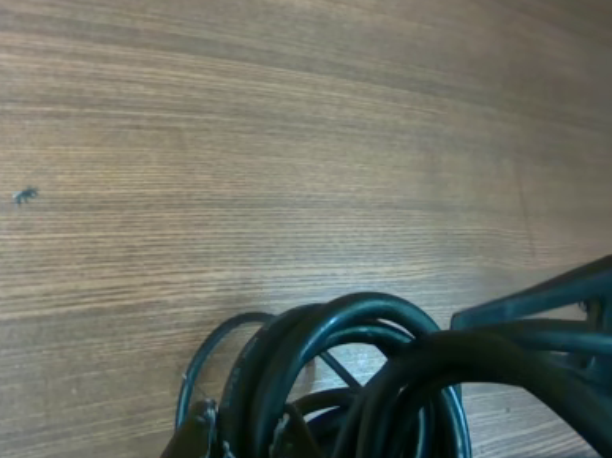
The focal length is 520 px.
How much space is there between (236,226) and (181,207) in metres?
0.035

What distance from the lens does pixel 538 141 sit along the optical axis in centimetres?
50.4

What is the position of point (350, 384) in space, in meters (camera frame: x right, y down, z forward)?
(0.026, 0.096, 0.316)

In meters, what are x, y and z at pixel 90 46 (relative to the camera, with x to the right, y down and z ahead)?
(-0.123, -0.104, 0.283)

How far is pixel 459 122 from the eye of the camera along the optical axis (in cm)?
44.7

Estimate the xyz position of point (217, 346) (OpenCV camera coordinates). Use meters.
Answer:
(-0.049, 0.065, 0.276)

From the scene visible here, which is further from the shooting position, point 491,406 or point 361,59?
point 361,59

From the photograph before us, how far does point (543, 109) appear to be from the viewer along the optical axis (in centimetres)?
52.4

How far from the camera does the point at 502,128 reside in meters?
0.478

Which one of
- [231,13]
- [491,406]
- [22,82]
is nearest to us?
[22,82]

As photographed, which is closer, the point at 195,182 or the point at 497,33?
the point at 195,182

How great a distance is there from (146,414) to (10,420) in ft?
0.205

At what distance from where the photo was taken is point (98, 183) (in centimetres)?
26.4

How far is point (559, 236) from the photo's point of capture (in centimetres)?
48.1

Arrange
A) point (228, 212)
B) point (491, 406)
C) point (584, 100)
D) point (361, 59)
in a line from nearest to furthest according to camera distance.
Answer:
point (228, 212) < point (491, 406) < point (361, 59) < point (584, 100)

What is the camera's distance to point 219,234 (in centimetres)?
29.6

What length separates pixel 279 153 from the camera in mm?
335

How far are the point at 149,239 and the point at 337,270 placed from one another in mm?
125

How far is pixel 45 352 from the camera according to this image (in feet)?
0.745

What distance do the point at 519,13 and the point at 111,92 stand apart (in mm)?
440

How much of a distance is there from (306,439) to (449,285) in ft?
1.080

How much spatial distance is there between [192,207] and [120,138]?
2.17 inches
